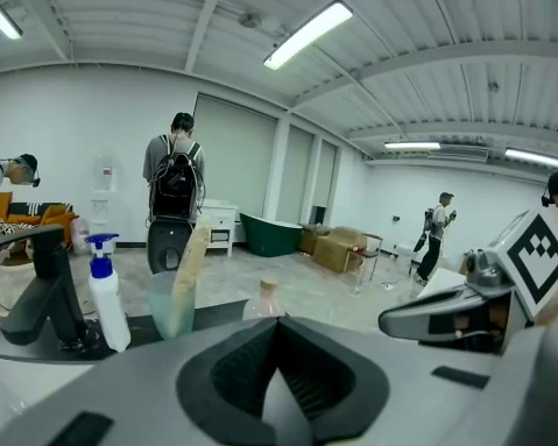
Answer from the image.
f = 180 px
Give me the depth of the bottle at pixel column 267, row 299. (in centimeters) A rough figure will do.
27 cm
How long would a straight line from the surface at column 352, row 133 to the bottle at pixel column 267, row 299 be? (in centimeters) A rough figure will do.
423 cm
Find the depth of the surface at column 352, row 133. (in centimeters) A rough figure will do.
353 cm
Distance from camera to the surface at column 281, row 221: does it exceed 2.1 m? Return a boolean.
true
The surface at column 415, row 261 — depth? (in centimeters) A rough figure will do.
352 cm
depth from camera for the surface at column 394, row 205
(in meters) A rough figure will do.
3.98 m
